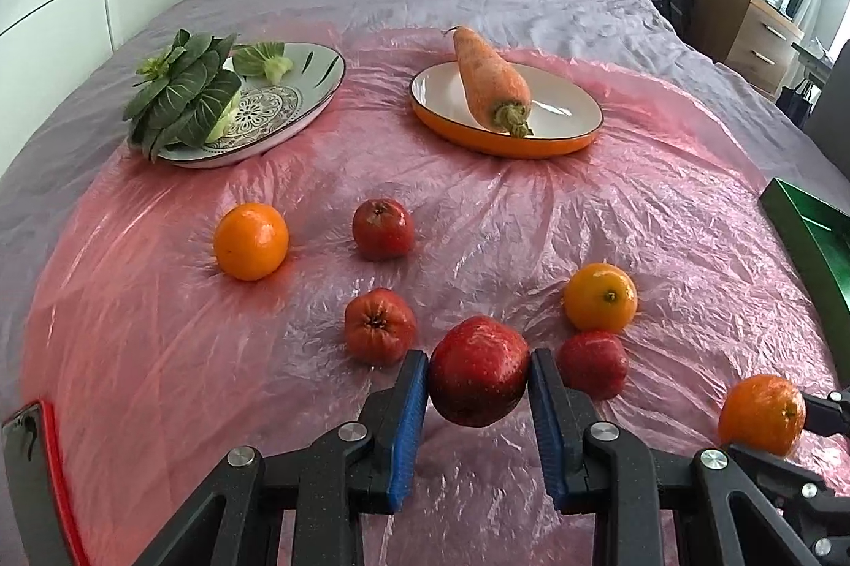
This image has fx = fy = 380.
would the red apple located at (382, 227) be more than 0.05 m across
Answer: No.
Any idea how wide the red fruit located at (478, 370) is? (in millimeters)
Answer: Approximately 31 mm.
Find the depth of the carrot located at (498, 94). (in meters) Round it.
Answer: Approximately 0.26 m.
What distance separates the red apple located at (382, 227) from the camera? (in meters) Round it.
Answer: Approximately 0.18 m.
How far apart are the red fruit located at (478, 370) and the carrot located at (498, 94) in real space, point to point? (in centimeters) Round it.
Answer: Approximately 21 cm.
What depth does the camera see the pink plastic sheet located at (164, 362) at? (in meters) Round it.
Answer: Approximately 0.12 m.
